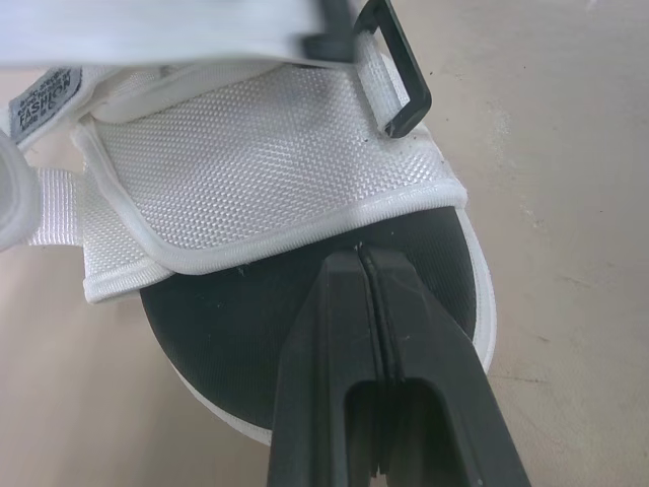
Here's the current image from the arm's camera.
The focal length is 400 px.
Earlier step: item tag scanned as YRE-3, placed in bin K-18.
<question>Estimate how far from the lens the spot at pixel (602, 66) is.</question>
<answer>134 mm</answer>
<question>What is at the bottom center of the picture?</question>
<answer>It is the robot's or hand-held tool's gripper.</answer>
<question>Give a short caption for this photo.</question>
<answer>Gripper over a strappy item</answer>
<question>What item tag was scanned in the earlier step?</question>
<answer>The scanned item tag was YRE-3.</answer>
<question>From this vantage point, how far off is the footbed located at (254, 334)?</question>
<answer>101 mm</answer>
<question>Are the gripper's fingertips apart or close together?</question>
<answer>The fingertips are close together.</answer>
